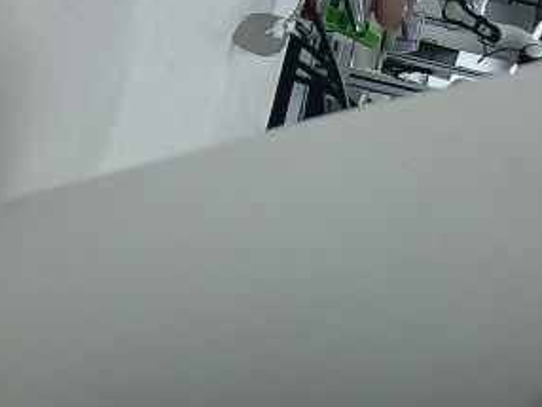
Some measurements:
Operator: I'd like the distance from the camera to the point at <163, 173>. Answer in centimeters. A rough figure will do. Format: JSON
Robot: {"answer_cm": 12}
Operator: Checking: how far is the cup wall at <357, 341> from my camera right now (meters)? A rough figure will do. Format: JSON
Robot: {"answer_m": 0.10}
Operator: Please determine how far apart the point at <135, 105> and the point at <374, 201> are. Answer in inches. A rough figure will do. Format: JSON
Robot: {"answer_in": 7}
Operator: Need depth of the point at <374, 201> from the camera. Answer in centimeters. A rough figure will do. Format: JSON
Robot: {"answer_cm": 11}
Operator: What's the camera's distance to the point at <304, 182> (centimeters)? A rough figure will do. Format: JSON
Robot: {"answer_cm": 11}
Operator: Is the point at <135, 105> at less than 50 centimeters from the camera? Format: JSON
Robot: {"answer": true}
